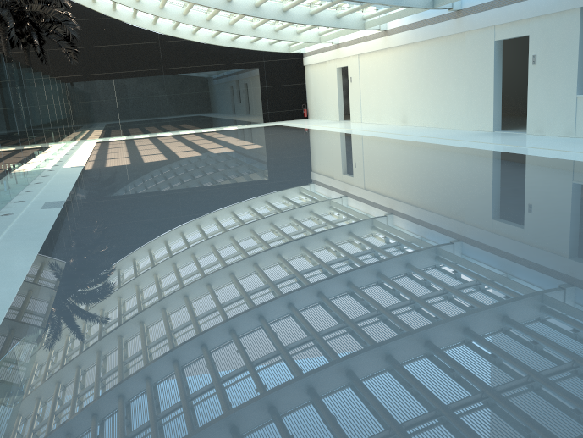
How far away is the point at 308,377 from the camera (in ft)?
13.3

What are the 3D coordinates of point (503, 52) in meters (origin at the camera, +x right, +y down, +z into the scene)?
(7.75, -5.92, 28.52)

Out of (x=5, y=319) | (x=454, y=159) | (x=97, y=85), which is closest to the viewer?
(x=5, y=319)

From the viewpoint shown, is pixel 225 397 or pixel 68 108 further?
pixel 68 108

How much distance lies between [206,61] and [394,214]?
31.4m

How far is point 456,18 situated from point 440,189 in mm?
12683

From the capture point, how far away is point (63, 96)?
33.2 metres

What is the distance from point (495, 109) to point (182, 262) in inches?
590

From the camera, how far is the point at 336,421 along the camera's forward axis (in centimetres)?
345

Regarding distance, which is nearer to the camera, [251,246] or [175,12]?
[251,246]

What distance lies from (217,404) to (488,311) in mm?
2153

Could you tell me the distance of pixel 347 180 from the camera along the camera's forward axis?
13027mm

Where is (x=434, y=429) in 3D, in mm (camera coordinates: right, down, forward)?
(659, 959, 3279)

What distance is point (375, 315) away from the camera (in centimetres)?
511

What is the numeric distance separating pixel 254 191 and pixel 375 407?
905cm

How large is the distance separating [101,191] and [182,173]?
2.59 metres

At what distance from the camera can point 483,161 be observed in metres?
14.1

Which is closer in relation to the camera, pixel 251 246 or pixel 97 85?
pixel 251 246

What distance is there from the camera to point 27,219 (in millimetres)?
11320

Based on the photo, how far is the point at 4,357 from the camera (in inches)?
190

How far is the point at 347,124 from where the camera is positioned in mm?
31519

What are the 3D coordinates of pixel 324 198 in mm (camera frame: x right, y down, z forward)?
(481, -278, 11017)

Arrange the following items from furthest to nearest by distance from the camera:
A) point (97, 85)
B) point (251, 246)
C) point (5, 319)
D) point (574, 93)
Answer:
point (97, 85)
point (574, 93)
point (251, 246)
point (5, 319)
